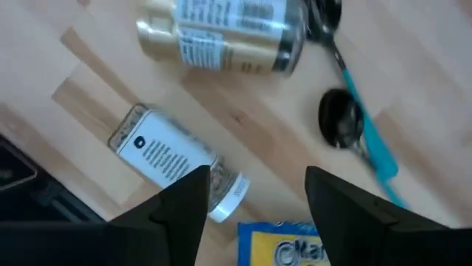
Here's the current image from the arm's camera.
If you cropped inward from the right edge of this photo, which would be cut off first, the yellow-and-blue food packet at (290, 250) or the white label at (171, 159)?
the yellow-and-blue food packet

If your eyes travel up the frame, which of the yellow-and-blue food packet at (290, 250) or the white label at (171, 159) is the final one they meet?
the white label

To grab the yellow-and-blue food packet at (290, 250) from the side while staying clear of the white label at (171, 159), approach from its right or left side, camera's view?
right

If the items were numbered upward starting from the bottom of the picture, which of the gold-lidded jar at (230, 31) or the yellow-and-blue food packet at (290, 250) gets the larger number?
the gold-lidded jar

